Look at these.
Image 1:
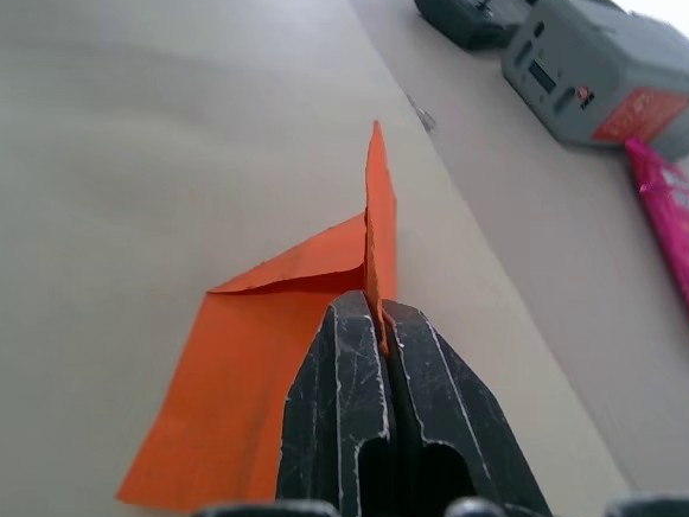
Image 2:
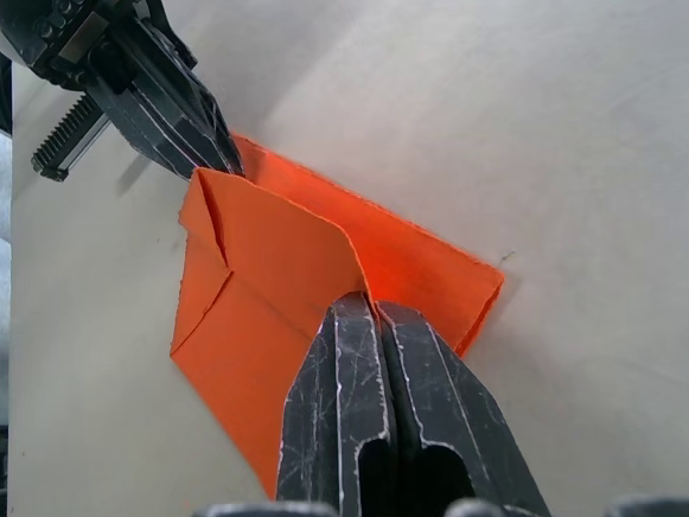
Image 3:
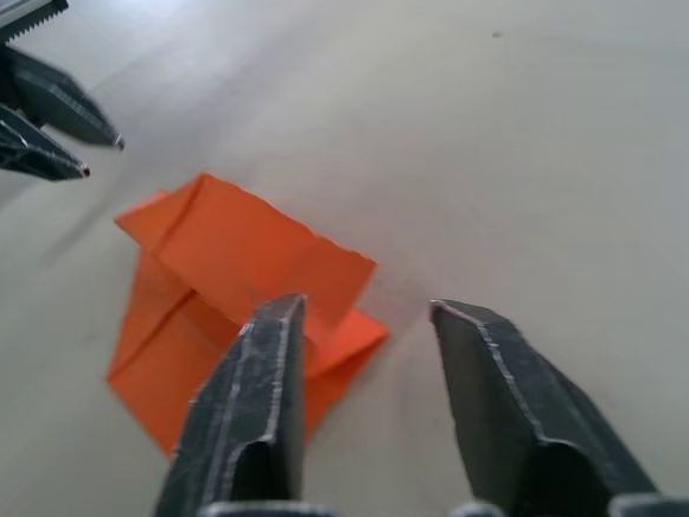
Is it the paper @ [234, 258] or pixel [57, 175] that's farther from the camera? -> pixel [57, 175]
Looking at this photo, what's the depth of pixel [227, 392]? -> 2.6 inches
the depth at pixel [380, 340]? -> 5.7 inches
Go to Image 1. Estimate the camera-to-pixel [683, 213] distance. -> 14.7 inches
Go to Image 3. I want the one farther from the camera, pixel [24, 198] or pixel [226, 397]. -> pixel [24, 198]
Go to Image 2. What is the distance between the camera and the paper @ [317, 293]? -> 4.6 inches
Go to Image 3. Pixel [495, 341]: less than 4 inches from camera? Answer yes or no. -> yes
